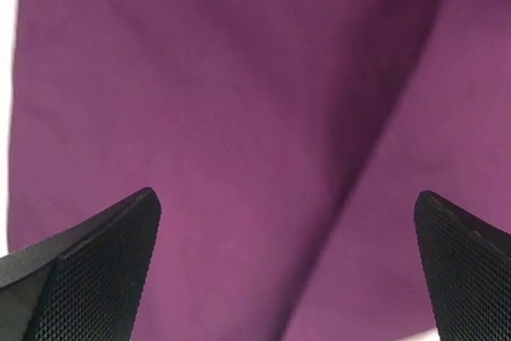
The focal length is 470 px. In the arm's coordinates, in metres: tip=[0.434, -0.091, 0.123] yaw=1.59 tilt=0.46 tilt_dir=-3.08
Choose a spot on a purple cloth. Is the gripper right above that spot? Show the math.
Purple cloth: pixel (294, 36)
Going straight down, the gripper lands at: (292, 96)
Gap right in the picture ~ 0.001 m
Gap up in the picture ~ 0.032 m
Picture right, in the arm's axes = (cos(yaw), sin(yaw)) = (cos(1.59), sin(1.59)) = (-0.019, 1.000)
Picture up, in the arm's axes = (-sin(yaw), cos(yaw)) = (-1.000, -0.019)
Move = gap right * picture right + gap up * picture up = 0.001 * (-0.019, 1.000) + 0.032 * (-1.000, -0.019) = (-0.032, 0.000) m
Target = tip + move = (0.434, -0.091) + (-0.032, 0.000) = (0.402, -0.091) m
Length of the move = sqrt((-0.032)**2 + 0.000**2) = 0.032 m
Lined up (within 0.02 m)? 0.032 >= 0.02, so no
